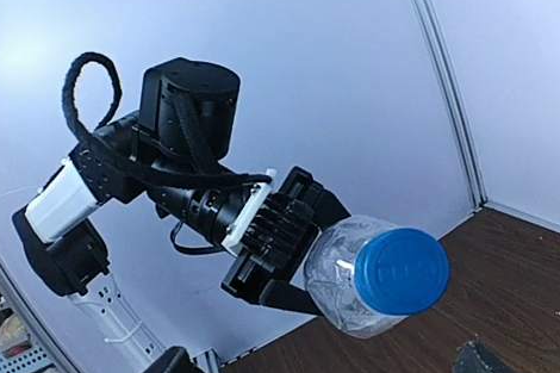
If the camera turned away from the cap @ (402,266) by mistake, from which edge of the view would the cap @ (402,266) leave, left or right? Format: JSON
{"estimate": "right"}

Someone sees this photo reflected in a mirror. Which half, left or right, should they look at to find the cap @ (402,266)? Format: JSON
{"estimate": "left"}

